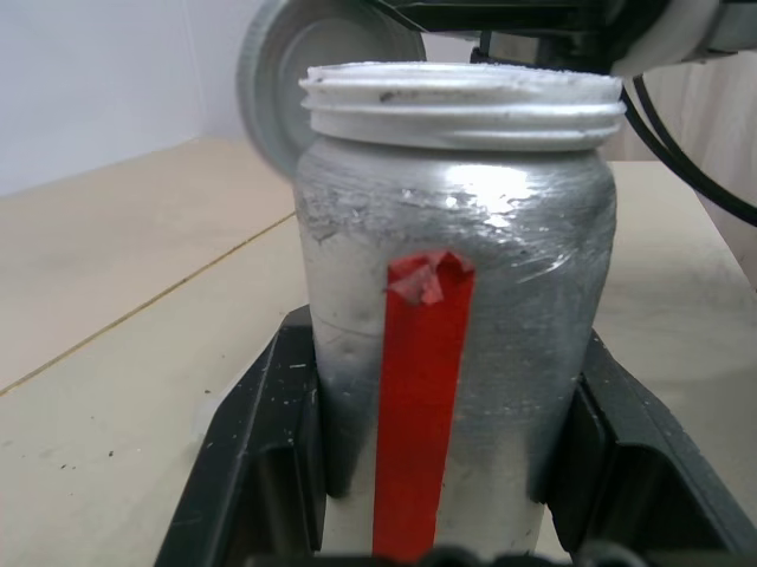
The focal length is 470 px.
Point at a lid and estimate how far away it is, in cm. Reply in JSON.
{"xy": [419, 105], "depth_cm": 5.3}
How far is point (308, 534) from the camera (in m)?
0.07
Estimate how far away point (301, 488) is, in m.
0.06
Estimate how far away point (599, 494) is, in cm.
6.2
